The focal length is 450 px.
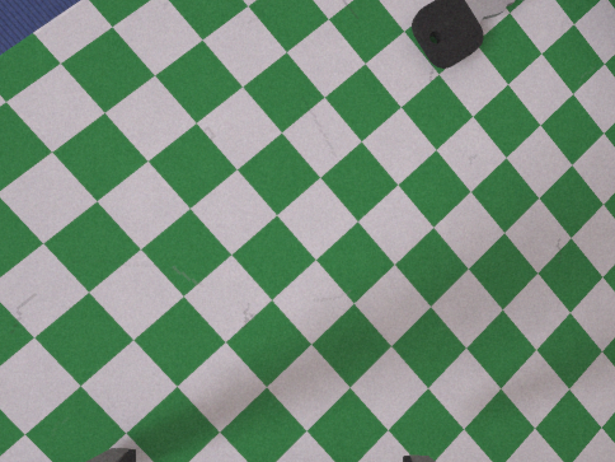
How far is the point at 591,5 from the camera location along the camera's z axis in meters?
0.155

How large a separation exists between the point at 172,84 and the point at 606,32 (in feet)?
0.480

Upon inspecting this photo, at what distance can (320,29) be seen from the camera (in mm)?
137

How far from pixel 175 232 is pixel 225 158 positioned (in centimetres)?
2.5

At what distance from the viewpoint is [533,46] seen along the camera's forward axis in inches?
5.90

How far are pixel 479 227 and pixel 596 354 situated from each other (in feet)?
0.190

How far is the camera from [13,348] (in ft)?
0.376

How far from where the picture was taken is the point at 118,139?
4.86 inches

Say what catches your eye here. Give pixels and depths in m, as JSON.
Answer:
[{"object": "key", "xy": [464, 21], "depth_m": 0.142}]

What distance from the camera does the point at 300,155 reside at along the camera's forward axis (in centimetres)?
13.2

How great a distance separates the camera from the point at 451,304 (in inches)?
5.40

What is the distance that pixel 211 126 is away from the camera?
0.128 meters

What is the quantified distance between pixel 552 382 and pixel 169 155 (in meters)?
0.136

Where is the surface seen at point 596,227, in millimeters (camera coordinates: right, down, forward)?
(96, -1, 149)

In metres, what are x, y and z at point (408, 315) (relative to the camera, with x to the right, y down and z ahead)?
(0.030, 0.025, 0.134)
